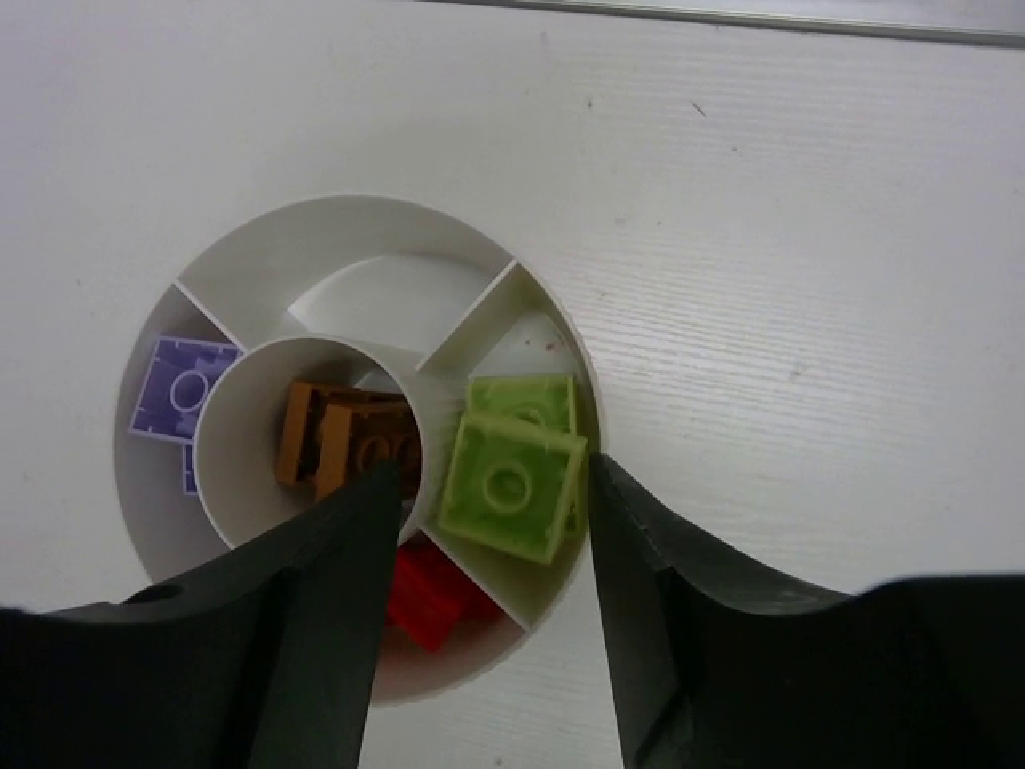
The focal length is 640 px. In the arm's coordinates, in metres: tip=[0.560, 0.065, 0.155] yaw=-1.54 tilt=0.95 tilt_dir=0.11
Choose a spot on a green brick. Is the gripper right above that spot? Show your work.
Green brick: at (514, 473)
Spot straight below the gripper: (505, 466)
Offset right in the picture ≈ 0.002 m
Offset up in the picture ≈ -0.002 m
Picture right, in the arm's axes = (cos(yaw), sin(yaw)) = (cos(-1.54), sin(-1.54)) = (0.031, -1.000)
Picture up, in the arm's axes = (-sin(yaw), cos(yaw)) = (1.000, 0.031)
Move = offset right · picture right + offset up · picture up = 0.002 · (0.031, -1.000) + (-0.002) · (1.000, 0.031) = (-0.002, -0.002) m
Target = tip + move = (0.560, 0.065) + (-0.002, -0.002) = (0.558, 0.063) m
Length of the move = √((-0.002)² + (-0.002)²) = 0.003 m
Lined up (within 0.02 m)? 0.003 < 0.02, so yes
